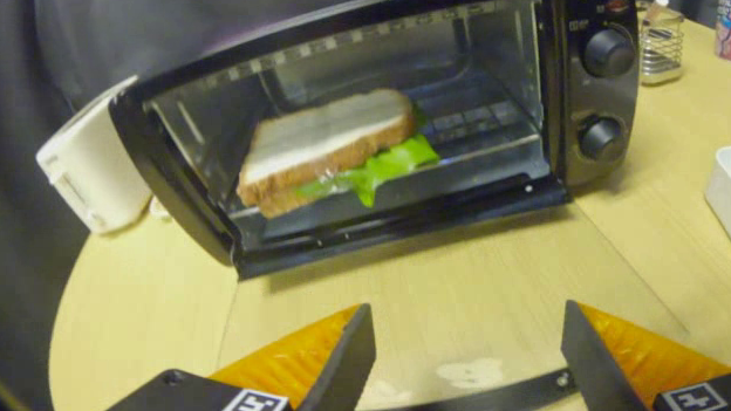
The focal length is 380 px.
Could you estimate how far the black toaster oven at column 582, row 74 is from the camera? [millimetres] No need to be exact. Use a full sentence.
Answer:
The distance from the camera to the black toaster oven at column 582, row 74 is 192 millimeters.
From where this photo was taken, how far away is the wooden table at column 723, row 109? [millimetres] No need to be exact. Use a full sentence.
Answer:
The z-distance from the camera to the wooden table at column 723, row 109 is 277 millimeters.
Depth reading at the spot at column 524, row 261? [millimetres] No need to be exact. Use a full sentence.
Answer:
From the lens, the spot at column 524, row 261 is about 247 millimeters away.
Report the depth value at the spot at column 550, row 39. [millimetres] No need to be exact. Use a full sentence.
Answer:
From the lens, the spot at column 550, row 39 is about 180 millimeters away.
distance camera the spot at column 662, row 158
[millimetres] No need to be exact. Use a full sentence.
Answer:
Relative to the camera, the spot at column 662, row 158 sits at a depth of 266 millimeters.
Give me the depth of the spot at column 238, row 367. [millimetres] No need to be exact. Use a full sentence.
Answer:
The spot at column 238, row 367 has a depth from the camera of 104 millimeters.
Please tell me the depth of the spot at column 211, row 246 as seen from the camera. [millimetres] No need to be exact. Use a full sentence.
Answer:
The distance from the camera to the spot at column 211, row 246 is 280 millimeters.
